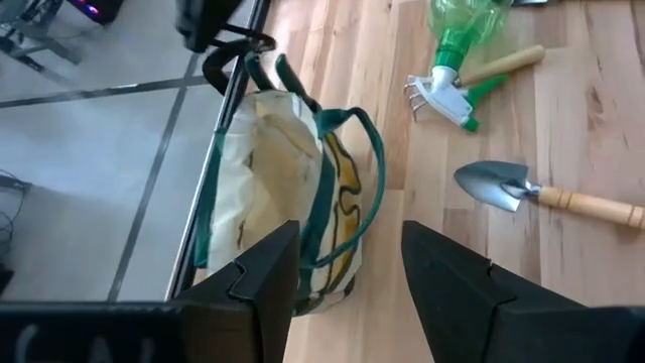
[request] fingertips to the rake at pixel [449, 93], forward component along the approach axis only in centimeters?
[reply] 27.5
[request] fingertips to the bag at pixel [282, 202], forward component along the approach axis only in centimeters?
[reply] 25.8
[request] fingertips to the trowel at pixel [545, 194], forward component along the approach axis only in centimeters?
[reply] 18.9
[request] fingertips to the sprayer at pixel [466, 24], forward component along the approach axis only in centimeters?
[reply] 30.4
[request] What lateral offset separates the trowel at pixel [545, 194] from the gripper's fingertips in centimeters? Use signs: + is right.
[reply] 19.9
